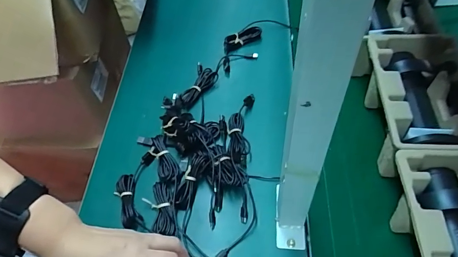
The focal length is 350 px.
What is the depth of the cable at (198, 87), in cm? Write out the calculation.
Edge pixels: (209, 67), (184, 109)
Actual size ≈ 9.4 cm
Size in the image = sqrt((209 - 184)^2 + (109 - 67)^2) = 49 px
Depth = focal length * actual size / size in the image = 350 * 9.4 / 49 = 67.1 cm
